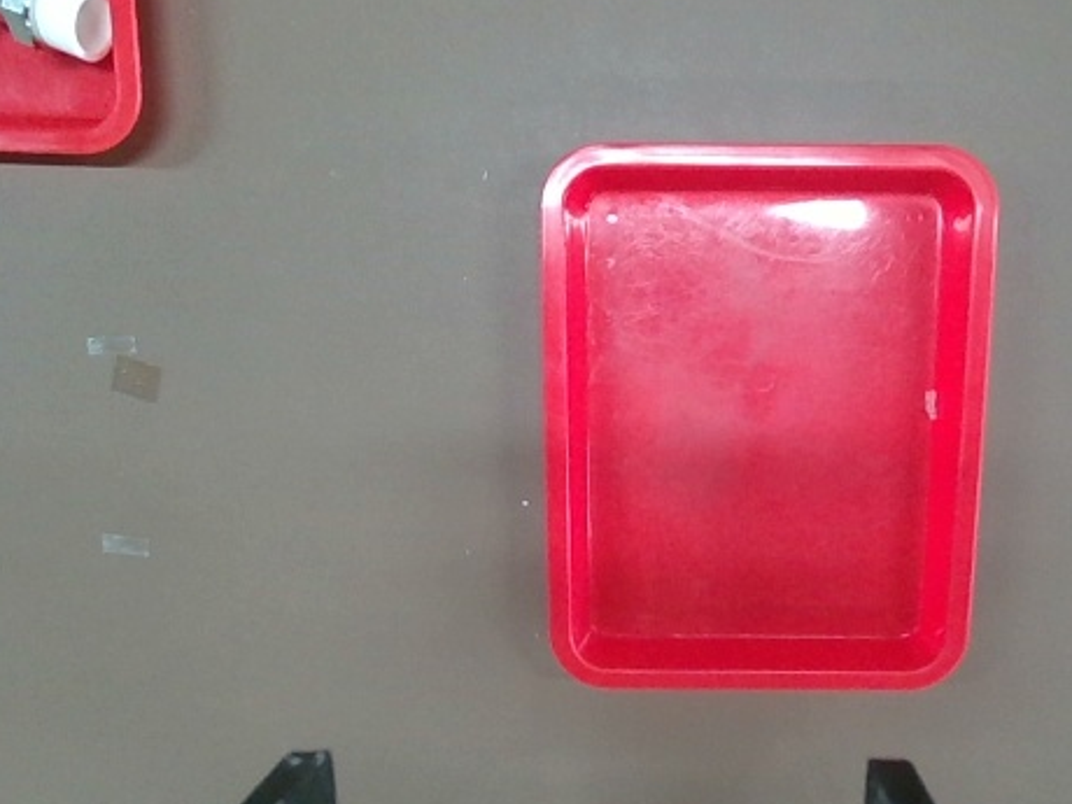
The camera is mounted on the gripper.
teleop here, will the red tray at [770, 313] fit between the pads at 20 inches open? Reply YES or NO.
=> YES.
